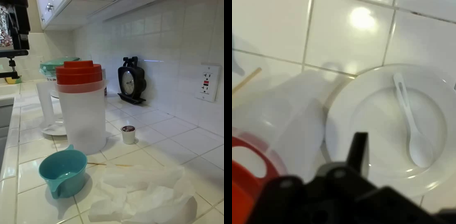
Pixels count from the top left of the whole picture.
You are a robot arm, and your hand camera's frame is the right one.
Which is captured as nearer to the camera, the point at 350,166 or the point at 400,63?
the point at 350,166

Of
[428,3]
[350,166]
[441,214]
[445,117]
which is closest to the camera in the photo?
[441,214]

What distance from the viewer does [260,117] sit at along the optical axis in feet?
0.931

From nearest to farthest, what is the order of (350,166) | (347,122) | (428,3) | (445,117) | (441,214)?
(441,214) → (350,166) → (428,3) → (445,117) → (347,122)

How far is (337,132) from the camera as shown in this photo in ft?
1.491

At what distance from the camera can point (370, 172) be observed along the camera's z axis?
18.33 inches

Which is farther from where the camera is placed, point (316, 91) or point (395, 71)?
point (316, 91)

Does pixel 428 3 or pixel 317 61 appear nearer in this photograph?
pixel 428 3

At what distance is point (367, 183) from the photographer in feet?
0.358

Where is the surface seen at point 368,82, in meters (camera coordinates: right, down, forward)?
(0.035, -0.042, 0.426)

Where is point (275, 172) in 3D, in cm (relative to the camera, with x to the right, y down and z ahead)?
(-5.7, 5.2, 27.0)

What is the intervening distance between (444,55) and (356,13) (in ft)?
0.447

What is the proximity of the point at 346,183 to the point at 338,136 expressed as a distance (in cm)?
34.6

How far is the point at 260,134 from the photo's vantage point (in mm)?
273

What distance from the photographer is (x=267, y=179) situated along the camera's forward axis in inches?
10.42

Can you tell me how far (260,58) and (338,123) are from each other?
0.476ft

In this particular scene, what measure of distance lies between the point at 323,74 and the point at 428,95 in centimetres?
15.5

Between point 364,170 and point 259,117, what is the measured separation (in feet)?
0.556

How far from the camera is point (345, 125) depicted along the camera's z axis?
0.451 metres

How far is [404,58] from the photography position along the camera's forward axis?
424mm

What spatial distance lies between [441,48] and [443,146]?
0.146m

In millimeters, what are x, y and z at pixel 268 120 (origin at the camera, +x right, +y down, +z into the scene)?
(-65, 8, 282)

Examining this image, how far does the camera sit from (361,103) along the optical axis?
44.3 centimetres
